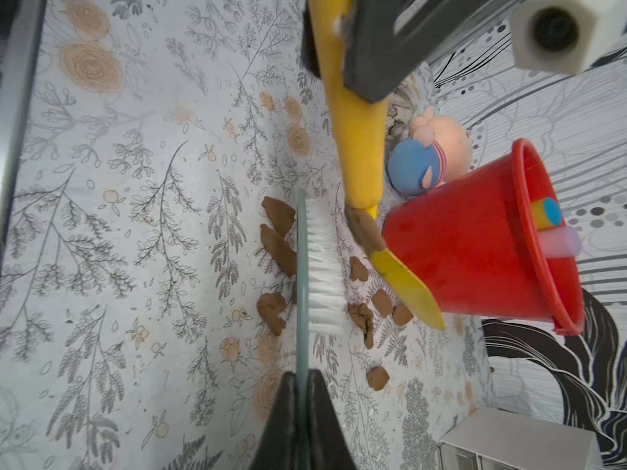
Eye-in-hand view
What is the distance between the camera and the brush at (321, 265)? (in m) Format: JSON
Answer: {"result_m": 0.117}
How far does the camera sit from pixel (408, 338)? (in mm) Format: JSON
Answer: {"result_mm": 398}
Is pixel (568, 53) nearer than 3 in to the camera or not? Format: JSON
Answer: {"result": false}
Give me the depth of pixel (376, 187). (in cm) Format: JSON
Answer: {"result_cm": 11.6}
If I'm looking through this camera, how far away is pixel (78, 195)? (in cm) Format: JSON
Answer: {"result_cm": 17.5}
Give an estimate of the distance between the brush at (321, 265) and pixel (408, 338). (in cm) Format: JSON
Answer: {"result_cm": 33.8}
